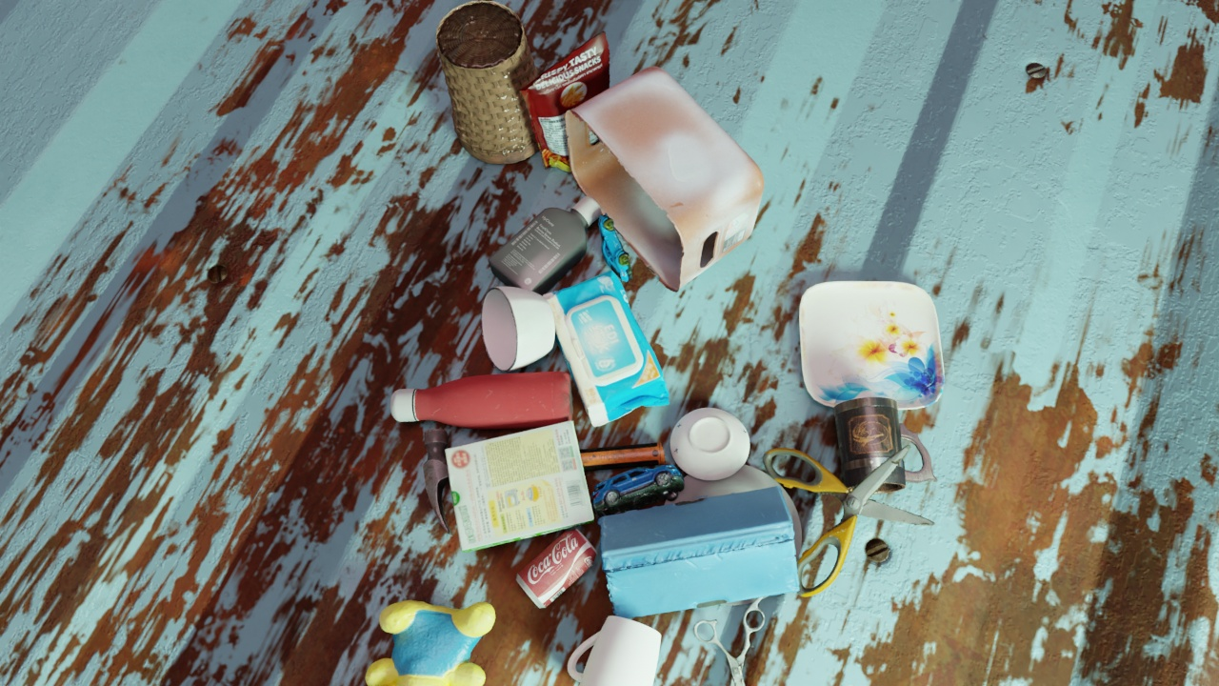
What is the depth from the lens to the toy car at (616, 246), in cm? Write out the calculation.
Edges: (598, 220), (629, 280)
Physical size parallel to the image plane ~ 9.6 cm
Size in the image = sqrt((629 - 598)**2 + (280 - 220)**2) = 68 px
Focal length ~ 870 px
Distance = focal length * physical size / size in the image = 870 * 9.6 / 68 = 122.8 cm
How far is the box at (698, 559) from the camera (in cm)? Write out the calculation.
Edges: (603, 569), (795, 537)
Physical size parallel to the image plane ~ 23.8 cm
Size in the image = sqrt((795 - 603)**2 + (569 - 537)**2) = 195 px
Distance = focal length * physical size / size in the image = 870 * 23.8 / 195 = 106.2 cm
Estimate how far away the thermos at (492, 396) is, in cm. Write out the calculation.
Edges: (390, 405), (572, 398)
Physical size parallel to the image plane ~ 24.0 cm
Size in the image = sqrt((572 - 390)**2 + (405 - 398)**2) = 182 px
Distance = focal length * physical size / size in the image = 870 * 24.0 / 182 = 114.7 cm
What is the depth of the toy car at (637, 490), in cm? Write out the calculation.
Edges: (591, 497), (684, 479)
Physical size parallel to the image plane ~ 12.0 cm
Size in the image = sqrt((684 - 591)**2 + (497 - 479)**2) = 95 px
Distance = focal length * physical size / size in the image = 870 * 12.0 / 95 = 109.9 cm
